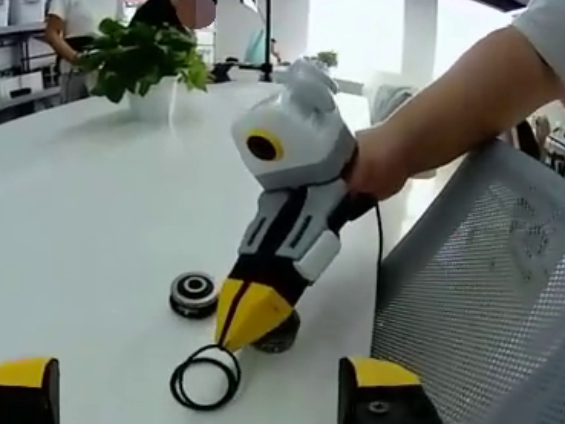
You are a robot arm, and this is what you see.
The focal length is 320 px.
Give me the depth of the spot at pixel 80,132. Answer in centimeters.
About 72.4 cm
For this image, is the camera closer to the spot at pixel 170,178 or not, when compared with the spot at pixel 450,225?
Nope
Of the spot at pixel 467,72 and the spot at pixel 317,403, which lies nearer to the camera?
The spot at pixel 317,403
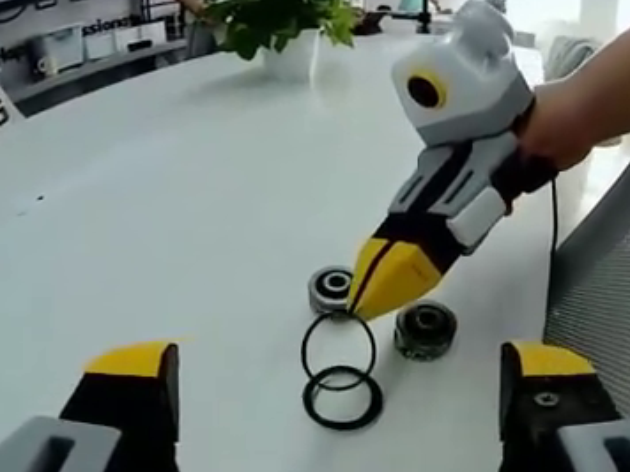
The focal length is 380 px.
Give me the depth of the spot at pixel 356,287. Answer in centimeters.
About 21.3 cm
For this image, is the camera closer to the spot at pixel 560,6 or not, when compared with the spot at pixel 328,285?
Nope
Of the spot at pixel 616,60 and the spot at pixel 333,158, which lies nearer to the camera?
The spot at pixel 616,60
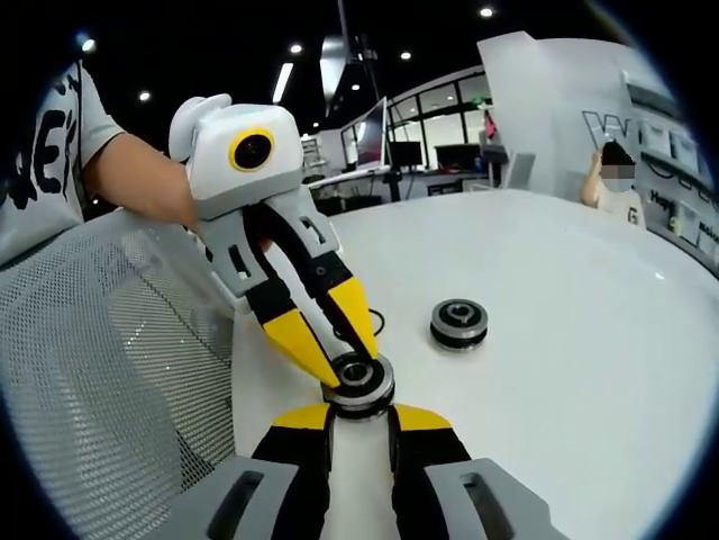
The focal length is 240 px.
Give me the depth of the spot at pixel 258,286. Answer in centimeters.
About 12.4 cm
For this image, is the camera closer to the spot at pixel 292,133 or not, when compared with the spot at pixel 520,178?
Yep
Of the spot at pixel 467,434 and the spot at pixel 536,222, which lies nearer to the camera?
The spot at pixel 467,434
